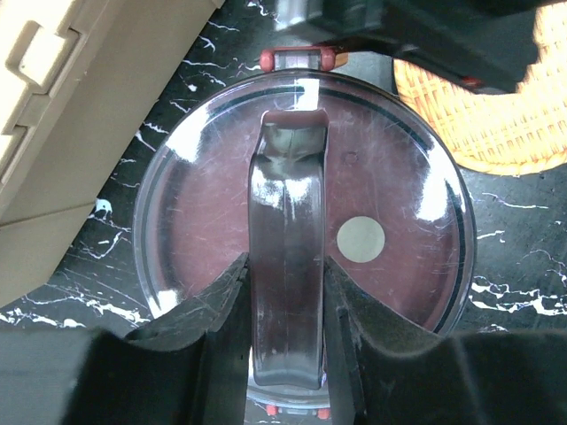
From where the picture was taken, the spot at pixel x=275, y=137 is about 130 mm away.
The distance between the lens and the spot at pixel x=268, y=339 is 128 mm.
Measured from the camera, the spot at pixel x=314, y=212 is 121 mm away.
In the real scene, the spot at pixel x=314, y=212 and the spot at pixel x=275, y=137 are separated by 30 mm, point to point.
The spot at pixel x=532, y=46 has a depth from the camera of 100 mm.
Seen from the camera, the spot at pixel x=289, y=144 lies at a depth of 127 mm.
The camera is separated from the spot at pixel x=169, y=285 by 166 mm.
